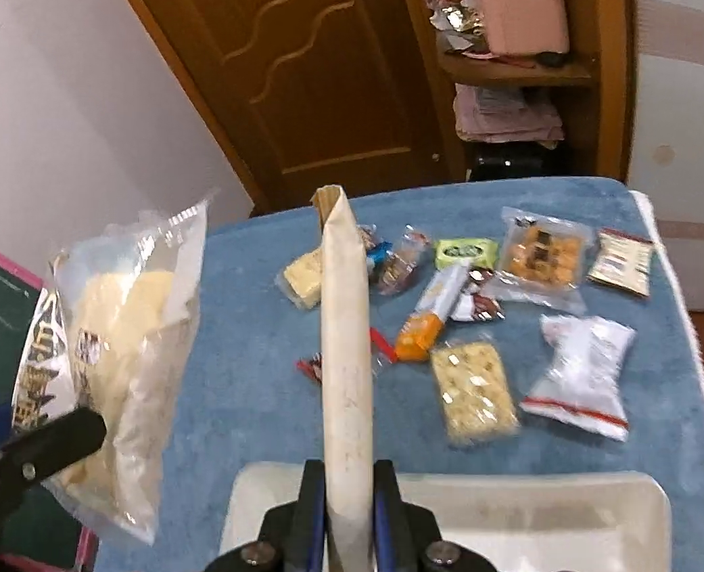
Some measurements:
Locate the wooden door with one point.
(306, 54)
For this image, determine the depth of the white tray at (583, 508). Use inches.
9.5 inches
